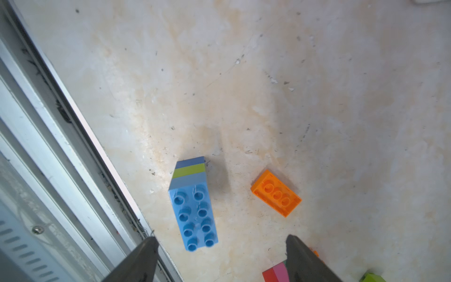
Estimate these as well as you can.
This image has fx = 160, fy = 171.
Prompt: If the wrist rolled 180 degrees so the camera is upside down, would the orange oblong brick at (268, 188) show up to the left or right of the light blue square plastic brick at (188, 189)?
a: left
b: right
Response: a

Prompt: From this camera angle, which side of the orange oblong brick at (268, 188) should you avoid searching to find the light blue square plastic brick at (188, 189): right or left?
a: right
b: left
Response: a

